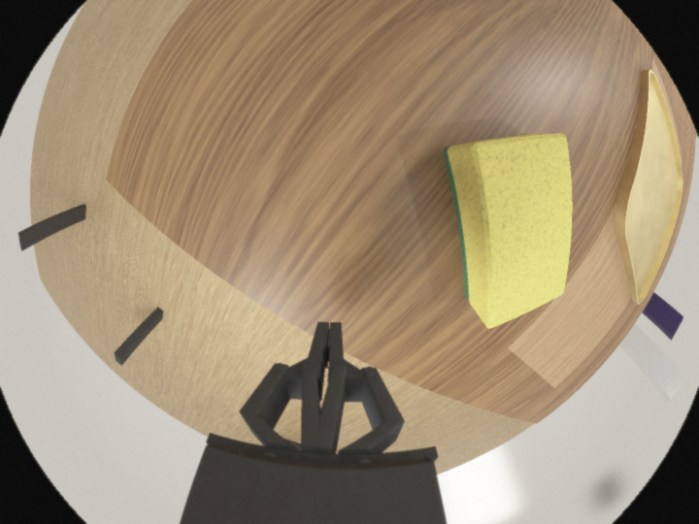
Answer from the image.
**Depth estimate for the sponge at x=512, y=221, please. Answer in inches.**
3.7 in

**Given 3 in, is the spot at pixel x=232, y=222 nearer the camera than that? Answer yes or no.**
No

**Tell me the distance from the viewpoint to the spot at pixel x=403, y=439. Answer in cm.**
208.0 cm

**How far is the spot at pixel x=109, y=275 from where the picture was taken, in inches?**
48.6 in

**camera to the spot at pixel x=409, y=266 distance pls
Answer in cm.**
14.5 cm

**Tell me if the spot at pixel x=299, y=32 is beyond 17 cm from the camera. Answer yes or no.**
No

